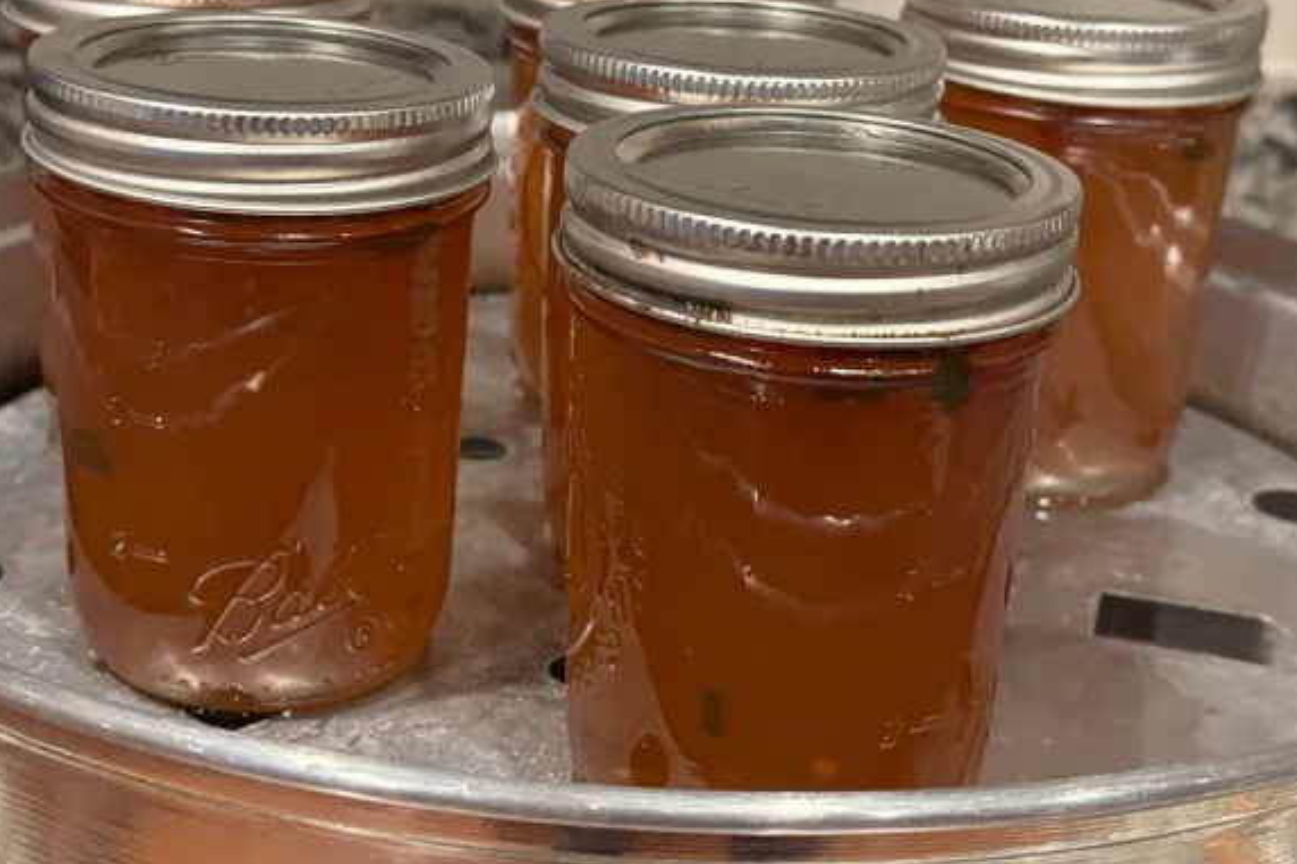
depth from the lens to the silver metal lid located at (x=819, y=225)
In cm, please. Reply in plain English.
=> The camera is separated from the silver metal lid located at (x=819, y=225) by 38.1 cm.
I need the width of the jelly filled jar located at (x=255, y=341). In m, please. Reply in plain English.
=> The true width of the jelly filled jar located at (x=255, y=341) is 0.063 m.
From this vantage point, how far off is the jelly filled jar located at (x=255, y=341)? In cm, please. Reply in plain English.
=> The camera is separated from the jelly filled jar located at (x=255, y=341) by 42.9 cm.
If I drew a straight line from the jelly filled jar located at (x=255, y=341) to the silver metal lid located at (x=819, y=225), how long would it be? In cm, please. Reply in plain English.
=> Taking depth into account, the jelly filled jar located at (x=255, y=341) and the silver metal lid located at (x=819, y=225) are 9.7 cm apart.
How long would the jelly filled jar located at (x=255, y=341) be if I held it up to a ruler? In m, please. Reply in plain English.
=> The actual length of the jelly filled jar located at (x=255, y=341) is close to 0.108 m.
